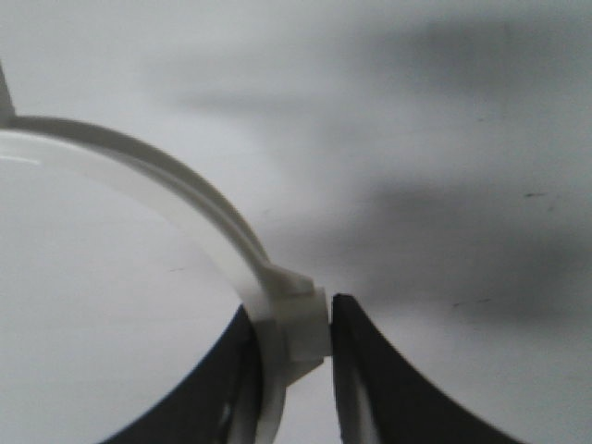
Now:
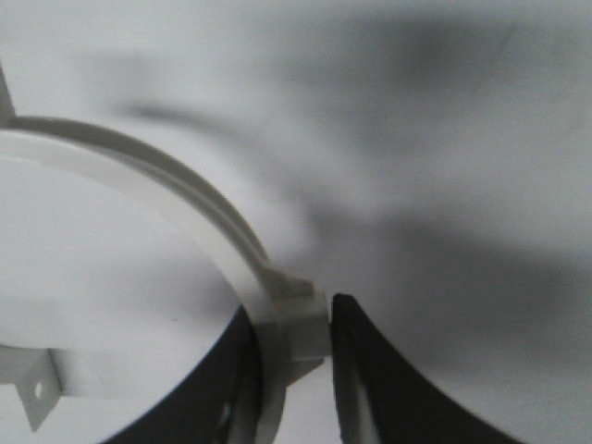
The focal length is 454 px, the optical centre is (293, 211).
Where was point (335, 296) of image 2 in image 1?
on the gripper
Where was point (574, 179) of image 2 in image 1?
[175, 38]
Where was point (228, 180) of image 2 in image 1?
out of view
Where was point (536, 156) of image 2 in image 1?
[138, 23]
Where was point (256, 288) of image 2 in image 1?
moved
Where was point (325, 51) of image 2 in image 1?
out of view
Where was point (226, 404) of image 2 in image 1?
on the gripper
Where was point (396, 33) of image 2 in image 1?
out of view
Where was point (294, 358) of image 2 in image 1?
on the gripper
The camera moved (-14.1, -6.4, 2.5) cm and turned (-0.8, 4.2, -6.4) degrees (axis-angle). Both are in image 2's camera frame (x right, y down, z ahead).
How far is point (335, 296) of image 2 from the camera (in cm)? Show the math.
Same point in image 1: it moves with the camera, so can't triangulate
Depth by eye ≈ 10.9 cm
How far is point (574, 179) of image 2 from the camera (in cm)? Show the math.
Same point in image 1: (175, 38)
Lens distortion: small
Without the rotation = (175, 38) rotated by (0.8, -4.2, 6.4) degrees = (159, 13)
Shift in x = 159 - 574 = -415 px
Pixels from centre = 159 - 293 = -134 px
Depth = (focal length · move right - pixels from centre · move ahead) / shift = (454 · (-14.1) - (-134) · 2.5) / (-415) = (-6401.4 - (-335)) / (-415) = -6066.4 / (-415) = 14.6 cm
